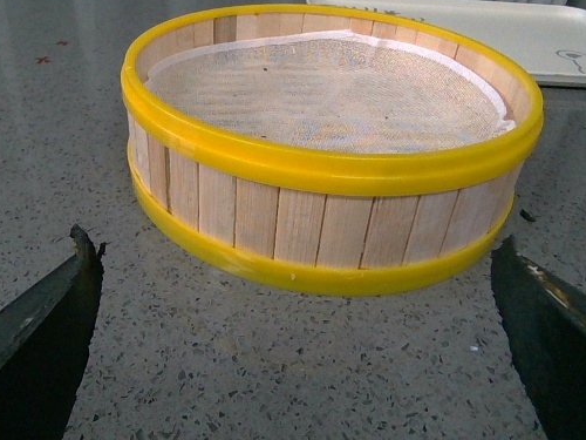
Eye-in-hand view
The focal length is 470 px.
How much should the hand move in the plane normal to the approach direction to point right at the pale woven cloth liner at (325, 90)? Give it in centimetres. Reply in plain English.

Aligning the claw with the pale woven cloth liner at (325, 90) in the tool frame takes 4.1 centimetres right and 4.3 centimetres down.

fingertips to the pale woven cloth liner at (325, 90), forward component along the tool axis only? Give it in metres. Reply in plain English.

The approach depth from the fingertips to the pale woven cloth liner at (325, 90) is about 0.216 metres.

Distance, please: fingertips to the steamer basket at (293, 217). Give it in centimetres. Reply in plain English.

Straight-line range from the fingertips to the steamer basket at (293, 217): 7.9 centimetres.

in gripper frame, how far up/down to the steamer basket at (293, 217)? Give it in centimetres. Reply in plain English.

For the arm to point straight at the steamer basket at (293, 217), its up/down shift in the end effector's frame is 3.8 centimetres down.

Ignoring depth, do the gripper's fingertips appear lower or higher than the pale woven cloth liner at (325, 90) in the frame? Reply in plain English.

In the frame, the gripper's fingertips appear lower than the pale woven cloth liner at (325, 90).

